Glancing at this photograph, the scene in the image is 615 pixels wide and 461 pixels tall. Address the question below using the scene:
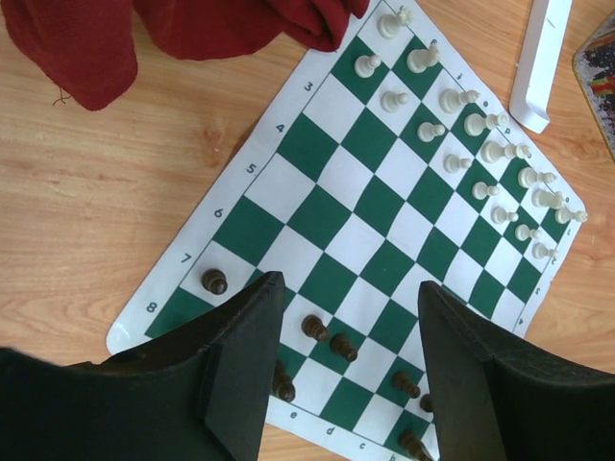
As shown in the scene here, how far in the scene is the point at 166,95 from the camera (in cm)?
26.8

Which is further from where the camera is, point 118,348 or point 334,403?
point 334,403

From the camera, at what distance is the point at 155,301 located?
10.94 inches

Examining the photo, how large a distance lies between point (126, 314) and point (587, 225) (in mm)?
453

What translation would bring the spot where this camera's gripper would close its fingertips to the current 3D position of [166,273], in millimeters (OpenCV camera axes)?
(-105, 8, 130)

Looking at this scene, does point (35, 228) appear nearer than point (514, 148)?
Yes

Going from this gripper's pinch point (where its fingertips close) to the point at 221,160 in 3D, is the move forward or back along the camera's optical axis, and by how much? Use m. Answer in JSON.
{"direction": "forward", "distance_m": 0.136}

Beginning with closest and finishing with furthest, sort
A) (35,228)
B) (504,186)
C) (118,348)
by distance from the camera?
(35,228) → (118,348) → (504,186)

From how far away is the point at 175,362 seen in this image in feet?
0.242

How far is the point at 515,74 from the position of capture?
0.367 m

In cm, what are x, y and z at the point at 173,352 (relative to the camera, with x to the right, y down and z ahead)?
(-2.5, 2.3, 8.0)

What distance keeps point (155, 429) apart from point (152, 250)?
9.05 inches

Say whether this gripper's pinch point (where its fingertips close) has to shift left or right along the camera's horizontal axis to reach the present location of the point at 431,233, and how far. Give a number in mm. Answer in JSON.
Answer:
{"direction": "right", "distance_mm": 92}

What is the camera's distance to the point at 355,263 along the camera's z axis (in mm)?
326

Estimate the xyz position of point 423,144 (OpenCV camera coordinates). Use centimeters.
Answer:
(9.6, -7.1, 33.7)

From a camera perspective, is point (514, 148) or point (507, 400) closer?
point (507, 400)

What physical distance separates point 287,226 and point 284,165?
0.142ft

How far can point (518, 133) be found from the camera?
1.229 ft

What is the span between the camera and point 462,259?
1.198 ft

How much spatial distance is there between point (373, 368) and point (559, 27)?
0.349m

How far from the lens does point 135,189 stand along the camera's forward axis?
0.268 metres

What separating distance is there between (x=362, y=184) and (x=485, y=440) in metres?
0.263

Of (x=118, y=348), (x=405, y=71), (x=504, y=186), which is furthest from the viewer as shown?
(x=504, y=186)

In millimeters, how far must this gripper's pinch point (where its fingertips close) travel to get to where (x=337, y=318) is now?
184

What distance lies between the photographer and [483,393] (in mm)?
70

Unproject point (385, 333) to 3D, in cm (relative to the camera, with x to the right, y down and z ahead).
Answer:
(6.6, 8.7, 34.3)

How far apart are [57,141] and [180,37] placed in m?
0.096
